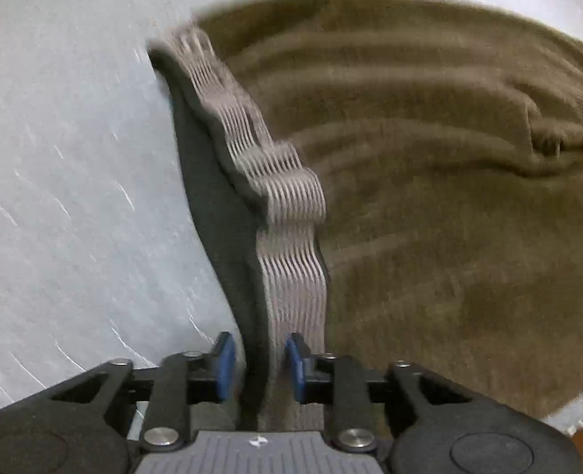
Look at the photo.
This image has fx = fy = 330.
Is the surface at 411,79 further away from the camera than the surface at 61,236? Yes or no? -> yes
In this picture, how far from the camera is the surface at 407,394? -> 7.7 cm
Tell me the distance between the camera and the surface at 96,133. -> 22.6 cm
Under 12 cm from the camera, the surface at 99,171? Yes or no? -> no
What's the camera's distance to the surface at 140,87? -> 23.9 cm
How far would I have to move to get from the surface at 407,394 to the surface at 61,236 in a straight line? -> 23.8 cm
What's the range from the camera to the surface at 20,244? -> 19.7 cm
